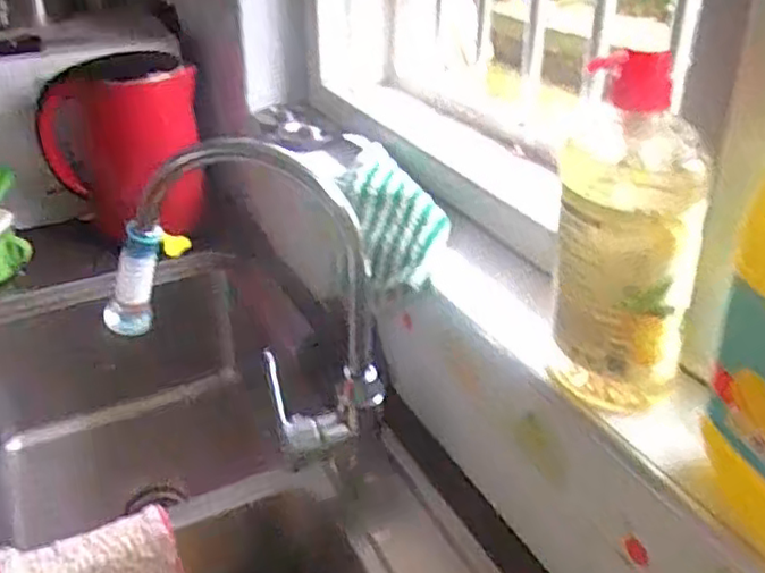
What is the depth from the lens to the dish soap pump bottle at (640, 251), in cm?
50.0
